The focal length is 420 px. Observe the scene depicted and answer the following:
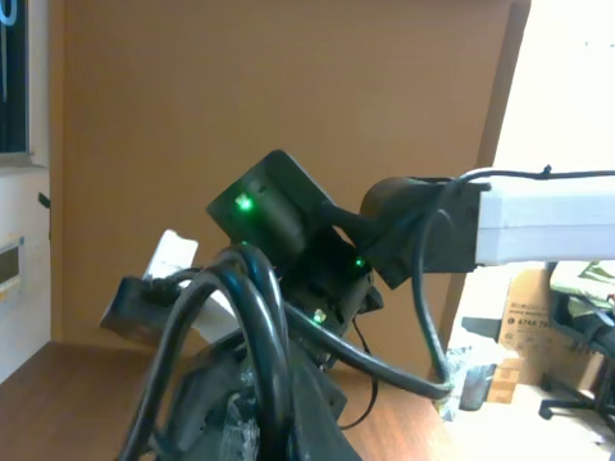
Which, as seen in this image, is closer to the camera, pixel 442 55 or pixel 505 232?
pixel 505 232

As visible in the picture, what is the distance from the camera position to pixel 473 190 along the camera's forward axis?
0.272 m

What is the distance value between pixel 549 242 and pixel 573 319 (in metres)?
2.599

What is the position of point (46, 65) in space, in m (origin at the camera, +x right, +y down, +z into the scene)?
(-0.497, -0.314, 0.759)

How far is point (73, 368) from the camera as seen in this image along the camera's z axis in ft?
2.561

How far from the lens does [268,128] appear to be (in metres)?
0.807

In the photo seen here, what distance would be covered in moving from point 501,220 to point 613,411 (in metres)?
2.985

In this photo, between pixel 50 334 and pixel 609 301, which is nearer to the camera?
pixel 50 334

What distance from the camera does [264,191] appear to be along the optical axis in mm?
277

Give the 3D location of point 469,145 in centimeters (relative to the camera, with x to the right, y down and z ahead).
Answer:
(31.8, -16.8, 83.8)

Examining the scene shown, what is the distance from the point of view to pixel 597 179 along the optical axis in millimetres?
297

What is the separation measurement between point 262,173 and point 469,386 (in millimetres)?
2416

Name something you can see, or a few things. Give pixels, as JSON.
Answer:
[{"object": "cables", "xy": [258, 322]}]

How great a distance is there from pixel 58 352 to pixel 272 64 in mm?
722

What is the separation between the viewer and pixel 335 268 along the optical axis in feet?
0.955

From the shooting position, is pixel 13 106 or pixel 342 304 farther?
pixel 13 106

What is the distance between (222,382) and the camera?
0.207 metres

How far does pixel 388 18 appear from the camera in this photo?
0.782 m
